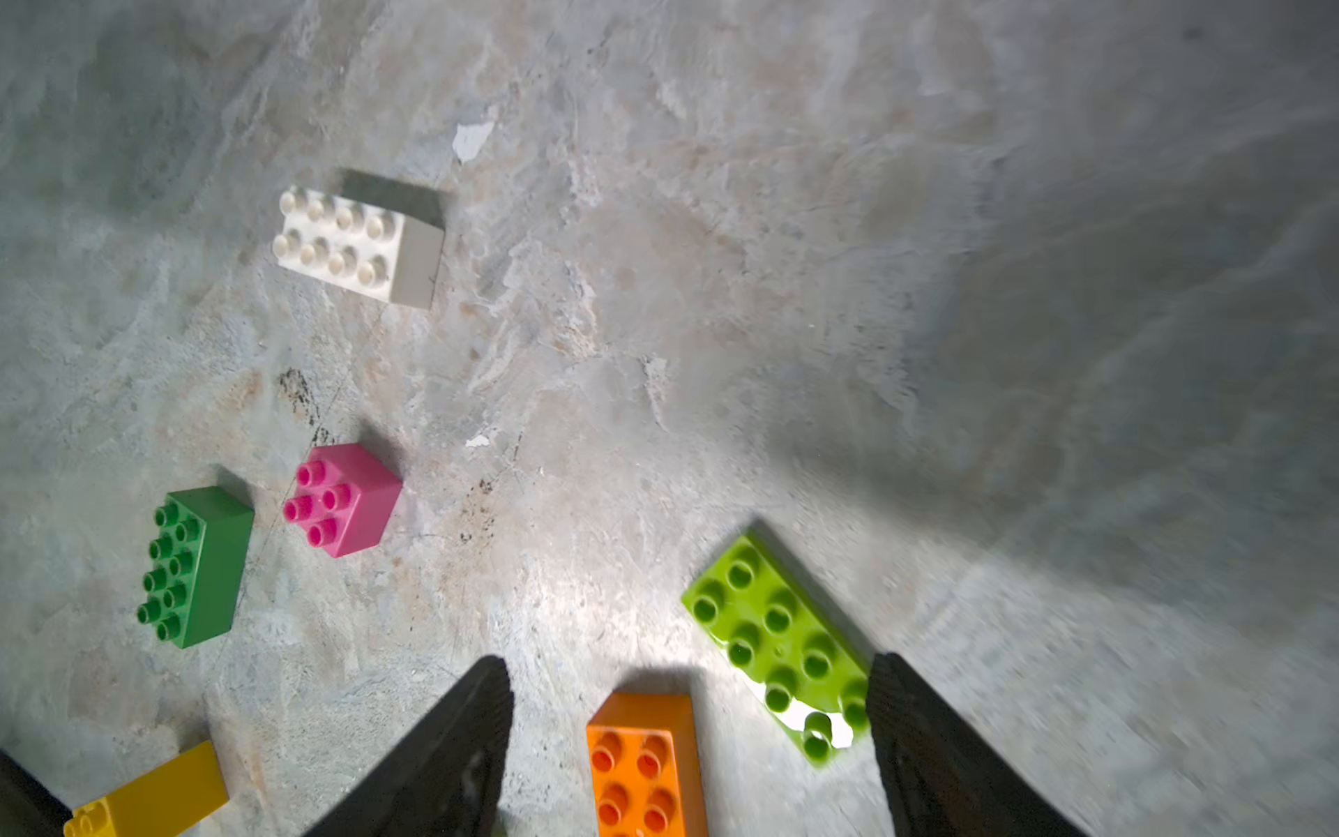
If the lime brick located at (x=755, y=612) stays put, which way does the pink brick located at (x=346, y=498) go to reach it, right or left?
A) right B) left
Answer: A) right
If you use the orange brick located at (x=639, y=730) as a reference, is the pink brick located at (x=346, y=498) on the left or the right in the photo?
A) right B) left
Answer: B) left
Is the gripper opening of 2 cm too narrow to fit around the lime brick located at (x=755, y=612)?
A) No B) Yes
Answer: B) Yes
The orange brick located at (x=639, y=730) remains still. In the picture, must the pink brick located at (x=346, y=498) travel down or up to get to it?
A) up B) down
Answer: B) down
